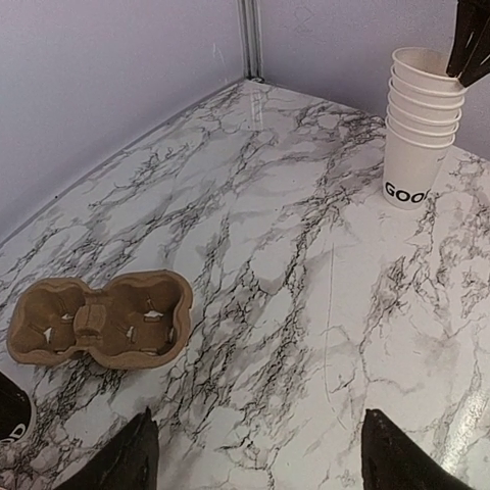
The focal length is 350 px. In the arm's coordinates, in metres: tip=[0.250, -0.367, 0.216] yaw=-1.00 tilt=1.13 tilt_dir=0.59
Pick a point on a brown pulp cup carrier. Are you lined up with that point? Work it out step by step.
Brown pulp cup carrier: pixel (132, 324)
Where the gripper would land if lowered straight down: (271, 471)
Gap right in the image ≈ -0.145 m
Gap up in the image ≈ 0.148 m
Image right, in the arm's axes = (cos(yaw), sin(yaw)) = (cos(-1.00), sin(-1.00)) = (0.540, -0.841)
Image up, in the arm's axes = (-sin(yaw), cos(yaw)) = (0.841, 0.540)
Move = gap right × image right + gap up × image up = -0.145 × (0.540, -0.841) + 0.148 × (0.841, 0.540) = (0.046, 0.202) m
New position = tip + move = (0.250, -0.367) + (0.046, 0.202) = (0.296, -0.165) m
Distance to move = √(0.046² + 0.202²) = 0.207 m
Lined up (within 0.02 m)? 0.207 ≥ 0.02, so no
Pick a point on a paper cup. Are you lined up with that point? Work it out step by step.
Paper cup: pixel (413, 163)
Where the gripper would land if lowered straight down: (271, 471)
Gap right in the image ≈ 0.179 m
Gap up in the image ≈ 0.292 m
Image right, in the arm's axes = (cos(yaw), sin(yaw)) = (cos(-1.00), sin(-1.00)) = (0.540, -0.841)
Image up, in the arm's axes = (-sin(yaw), cos(yaw)) = (0.841, 0.540)
Move = gap right × image right + gap up × image up = 0.179 × (0.540, -0.841) + 0.292 × (0.841, 0.540) = (0.342, 0.007) m
New position = tip + move = (0.250, -0.367) + (0.342, 0.007) = (0.592, -0.360) m
Distance to move = √(0.342² + 0.007²) = 0.342 m
Lined up (within 0.02 m)? 0.342 ≥ 0.02, so no
